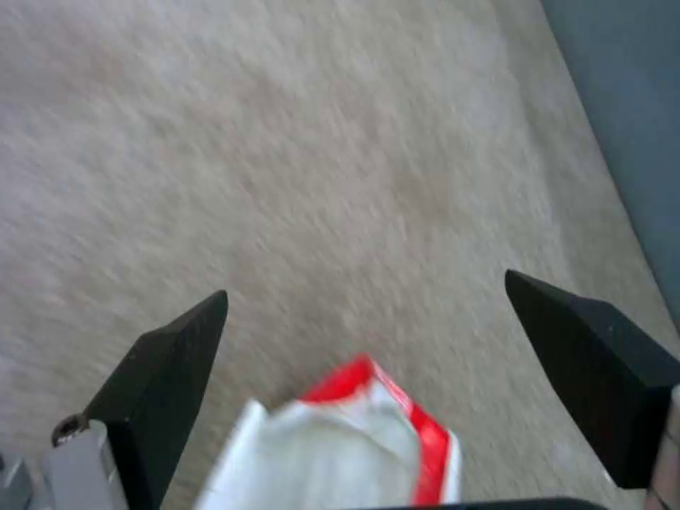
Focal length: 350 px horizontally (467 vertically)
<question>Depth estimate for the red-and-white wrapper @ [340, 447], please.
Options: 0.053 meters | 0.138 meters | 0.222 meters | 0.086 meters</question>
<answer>0.138 meters</answer>
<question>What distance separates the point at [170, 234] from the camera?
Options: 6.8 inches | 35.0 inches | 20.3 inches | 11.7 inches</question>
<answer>6.8 inches</answer>
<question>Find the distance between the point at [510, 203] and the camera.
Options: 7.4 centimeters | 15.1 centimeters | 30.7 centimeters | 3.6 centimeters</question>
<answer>30.7 centimeters</answer>
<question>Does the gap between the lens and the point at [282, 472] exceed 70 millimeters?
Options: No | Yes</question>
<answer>Yes</answer>
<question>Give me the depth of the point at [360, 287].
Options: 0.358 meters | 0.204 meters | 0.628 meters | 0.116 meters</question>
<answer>0.204 meters</answer>
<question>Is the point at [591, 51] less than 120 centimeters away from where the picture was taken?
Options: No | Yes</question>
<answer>Yes</answer>
